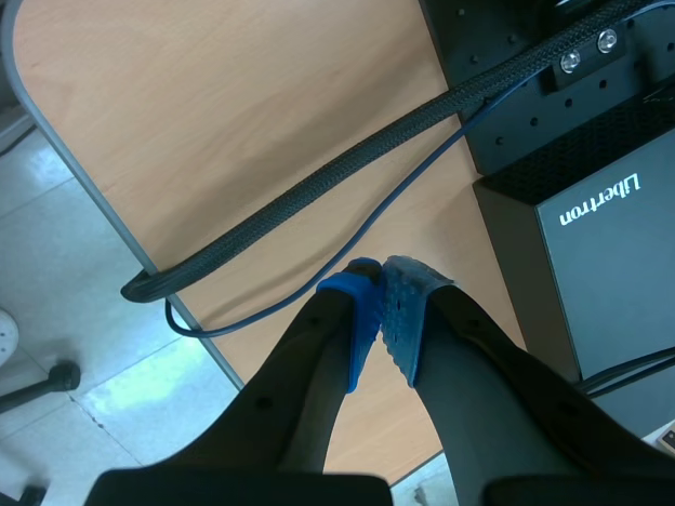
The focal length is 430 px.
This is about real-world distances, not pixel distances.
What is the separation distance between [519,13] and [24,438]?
1.356 meters

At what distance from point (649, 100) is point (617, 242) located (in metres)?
0.118

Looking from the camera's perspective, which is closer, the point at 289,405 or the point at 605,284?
the point at 289,405

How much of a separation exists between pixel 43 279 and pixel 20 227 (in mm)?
123

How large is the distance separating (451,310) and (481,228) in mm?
264

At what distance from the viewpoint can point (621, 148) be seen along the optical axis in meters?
0.268

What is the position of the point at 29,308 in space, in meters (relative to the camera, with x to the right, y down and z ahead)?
(-0.698, 0.127, 0.962)

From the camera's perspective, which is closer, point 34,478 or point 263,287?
point 263,287

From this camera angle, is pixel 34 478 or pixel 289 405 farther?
pixel 34 478

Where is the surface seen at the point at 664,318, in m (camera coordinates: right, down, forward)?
(0.243, 0.049, 0.309)

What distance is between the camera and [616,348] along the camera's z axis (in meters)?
0.307

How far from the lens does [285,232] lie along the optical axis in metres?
0.304

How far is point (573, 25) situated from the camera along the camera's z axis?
251mm

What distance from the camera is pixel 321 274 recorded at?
31.6cm

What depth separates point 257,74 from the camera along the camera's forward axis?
0.874 ft

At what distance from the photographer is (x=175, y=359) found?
108.5 cm

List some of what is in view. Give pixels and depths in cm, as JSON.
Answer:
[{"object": "black equipment box", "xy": [610, 284], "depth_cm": 28.7}]

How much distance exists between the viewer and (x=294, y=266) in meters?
0.314
